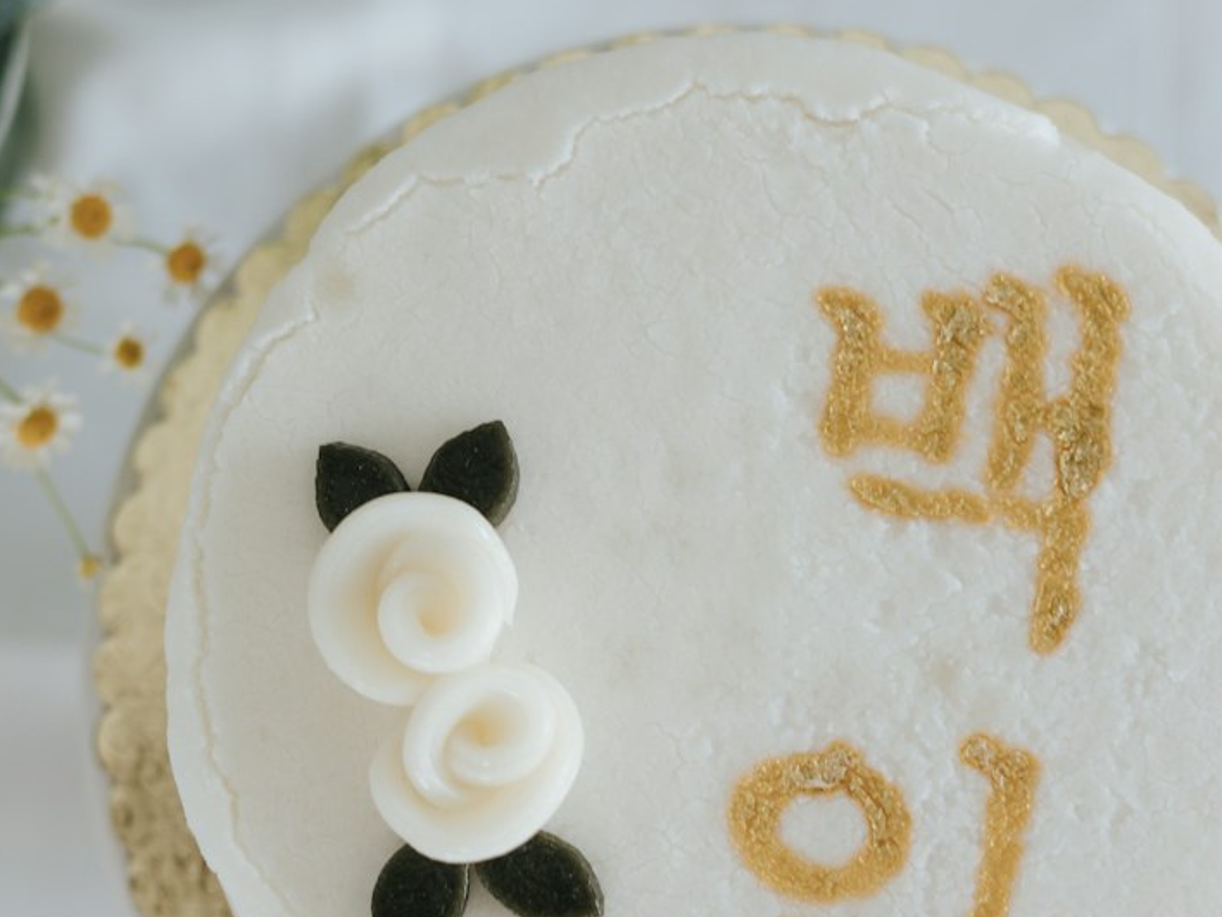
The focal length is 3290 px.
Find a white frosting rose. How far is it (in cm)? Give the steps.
Location: (409, 593)
Edge pixels: (333, 669), (485, 520)
Span in the image = √((485 − 333)² + (669 − 520)²) = 213 px
True span ≈ 3.4 cm
Depth = focal length × true span / span in the image = 3290 × 3.4 / 213 = 52.5 cm
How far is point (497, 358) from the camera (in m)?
0.556
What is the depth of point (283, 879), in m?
0.557
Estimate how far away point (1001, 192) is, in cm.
55.5
